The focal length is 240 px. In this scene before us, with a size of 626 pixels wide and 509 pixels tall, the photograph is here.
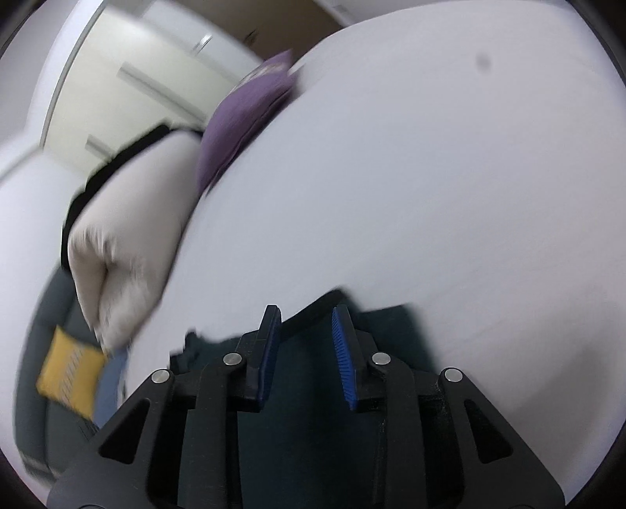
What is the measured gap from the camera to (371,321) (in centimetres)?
11.7

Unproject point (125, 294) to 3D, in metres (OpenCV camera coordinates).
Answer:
(-0.500, 0.108, 0.511)

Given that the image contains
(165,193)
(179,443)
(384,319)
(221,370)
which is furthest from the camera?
(165,193)

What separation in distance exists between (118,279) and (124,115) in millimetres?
2026

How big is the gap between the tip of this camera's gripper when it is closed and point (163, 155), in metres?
0.861

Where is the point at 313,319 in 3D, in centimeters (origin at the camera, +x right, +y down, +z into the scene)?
(0.2, 3.8, 14.0)

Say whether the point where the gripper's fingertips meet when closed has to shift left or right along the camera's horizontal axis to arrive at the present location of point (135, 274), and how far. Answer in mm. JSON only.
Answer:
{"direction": "left", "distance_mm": 426}

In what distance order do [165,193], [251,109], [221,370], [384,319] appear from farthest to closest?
[165,193]
[251,109]
[384,319]
[221,370]

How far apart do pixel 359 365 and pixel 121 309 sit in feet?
2.419

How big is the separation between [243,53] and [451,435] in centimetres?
271.1

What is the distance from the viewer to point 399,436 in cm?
4.6

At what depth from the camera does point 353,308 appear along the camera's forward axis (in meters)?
0.129

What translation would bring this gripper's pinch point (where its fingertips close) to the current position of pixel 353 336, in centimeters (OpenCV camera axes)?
(1.6, -0.3, -3.5)

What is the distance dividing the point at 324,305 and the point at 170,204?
0.686m

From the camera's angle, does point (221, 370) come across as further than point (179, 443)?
Yes

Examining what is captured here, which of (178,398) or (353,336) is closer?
(178,398)

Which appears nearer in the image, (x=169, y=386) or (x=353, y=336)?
(x=169, y=386)

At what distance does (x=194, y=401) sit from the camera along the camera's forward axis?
2.36 inches

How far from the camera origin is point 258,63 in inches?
70.95

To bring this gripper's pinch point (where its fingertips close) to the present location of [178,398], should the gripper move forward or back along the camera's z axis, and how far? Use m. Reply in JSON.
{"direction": "back", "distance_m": 0.070}

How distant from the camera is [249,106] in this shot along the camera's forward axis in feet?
1.469

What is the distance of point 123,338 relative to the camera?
627 mm

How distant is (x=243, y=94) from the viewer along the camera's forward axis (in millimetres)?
461

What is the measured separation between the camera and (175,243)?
633 mm

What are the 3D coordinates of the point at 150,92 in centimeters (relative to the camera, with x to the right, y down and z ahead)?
(-142.0, -144.6, 144.3)

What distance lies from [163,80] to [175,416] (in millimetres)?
2437
